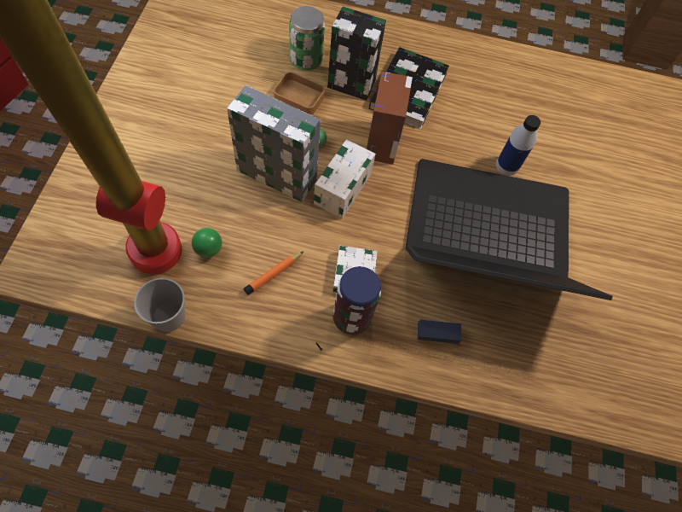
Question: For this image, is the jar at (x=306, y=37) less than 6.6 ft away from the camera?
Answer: yes

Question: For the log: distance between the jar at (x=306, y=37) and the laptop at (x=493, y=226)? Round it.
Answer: approx 2 ft

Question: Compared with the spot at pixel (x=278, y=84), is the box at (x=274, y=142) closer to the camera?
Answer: yes

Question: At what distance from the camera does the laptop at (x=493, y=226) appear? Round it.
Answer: Maybe 4 ft.

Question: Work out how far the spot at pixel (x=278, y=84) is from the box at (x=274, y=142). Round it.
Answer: Somewhere around 1 ft.

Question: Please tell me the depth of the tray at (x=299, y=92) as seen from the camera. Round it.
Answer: Roughly 4 ft from the viewpoint.

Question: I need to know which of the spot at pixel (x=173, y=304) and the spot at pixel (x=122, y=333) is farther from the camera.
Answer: The spot at pixel (x=122, y=333), it's more distant.

